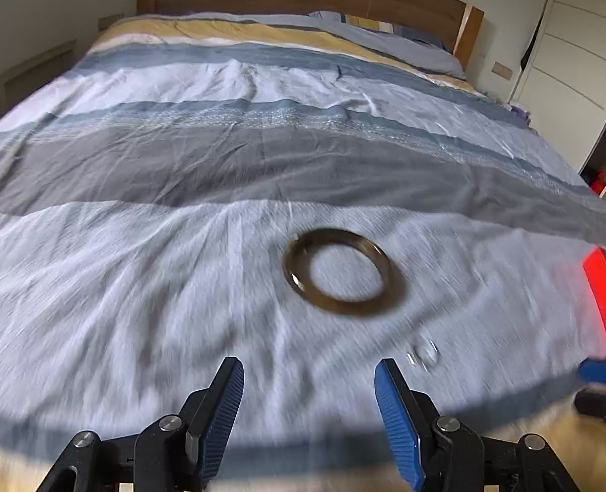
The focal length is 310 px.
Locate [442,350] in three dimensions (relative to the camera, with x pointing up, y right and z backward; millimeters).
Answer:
(-65, 90, -172)

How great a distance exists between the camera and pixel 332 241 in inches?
8.84

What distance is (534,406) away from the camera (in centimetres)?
14.7

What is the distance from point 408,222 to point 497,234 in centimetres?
12.0

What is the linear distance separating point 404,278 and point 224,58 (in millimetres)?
760

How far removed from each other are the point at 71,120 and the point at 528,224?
678 millimetres

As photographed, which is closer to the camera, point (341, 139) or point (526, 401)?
point (526, 401)

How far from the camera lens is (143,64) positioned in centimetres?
63.5

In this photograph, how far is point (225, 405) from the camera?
87 millimetres

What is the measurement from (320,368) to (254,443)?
0.055 m

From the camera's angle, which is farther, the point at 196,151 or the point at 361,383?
the point at 196,151

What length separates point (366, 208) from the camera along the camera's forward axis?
0.868 ft

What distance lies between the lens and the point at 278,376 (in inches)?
5.85

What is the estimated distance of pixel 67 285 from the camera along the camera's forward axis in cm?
15.9

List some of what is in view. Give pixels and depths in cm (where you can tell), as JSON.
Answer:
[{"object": "bed", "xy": [103, 265], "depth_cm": 17.6}, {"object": "brown bangle", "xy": [342, 277]}]

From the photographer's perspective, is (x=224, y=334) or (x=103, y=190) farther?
(x=103, y=190)

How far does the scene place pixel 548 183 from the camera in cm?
48.3

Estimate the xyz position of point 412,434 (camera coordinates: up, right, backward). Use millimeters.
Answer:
(-49, 29, -66)
